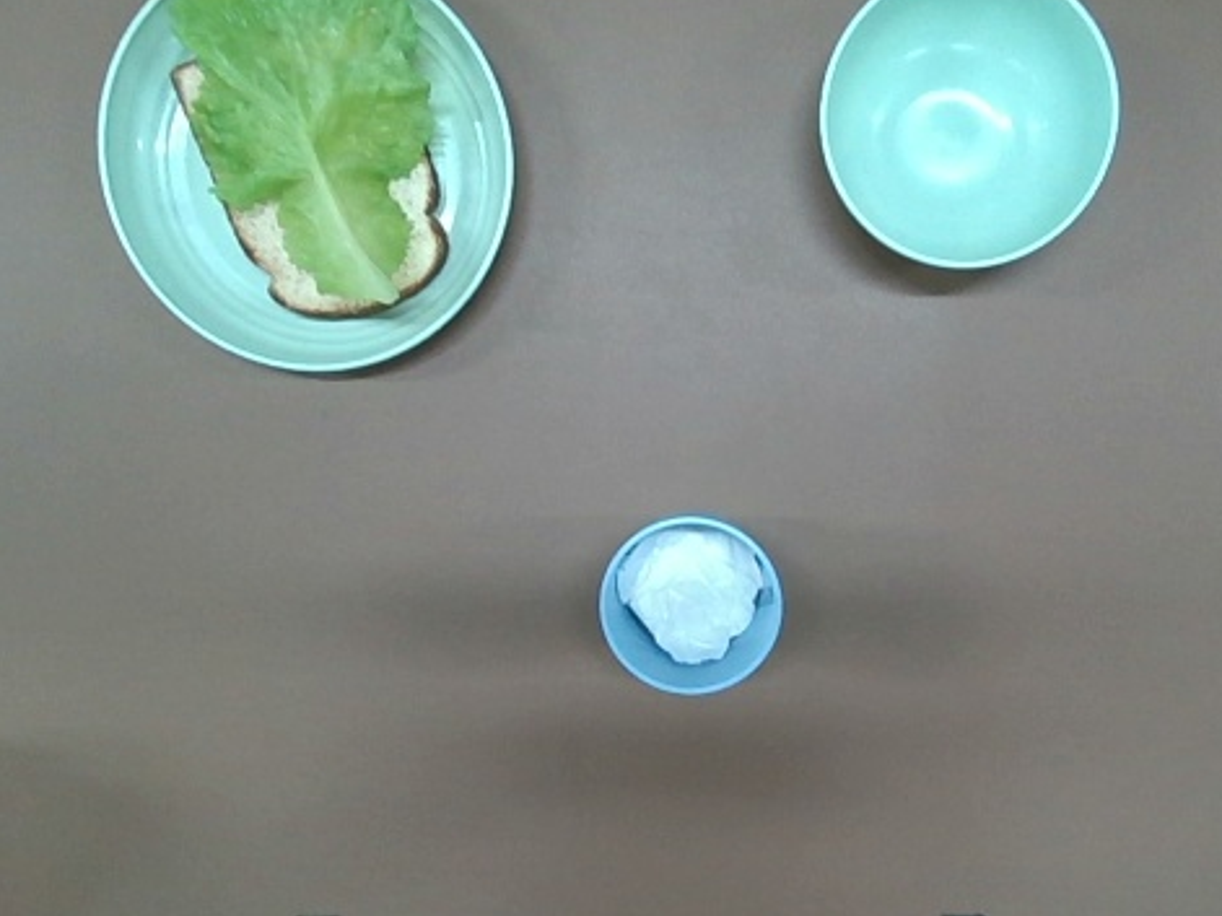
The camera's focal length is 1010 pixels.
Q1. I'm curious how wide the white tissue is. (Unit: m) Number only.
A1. 0.062

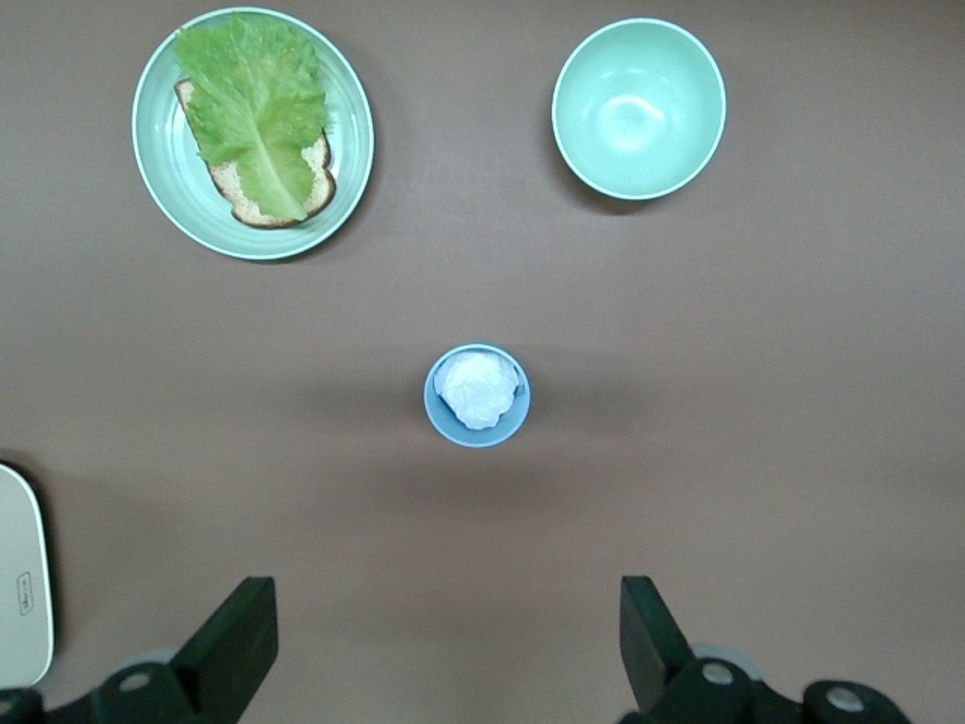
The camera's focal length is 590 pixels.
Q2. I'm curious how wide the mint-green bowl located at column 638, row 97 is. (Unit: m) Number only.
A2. 0.135

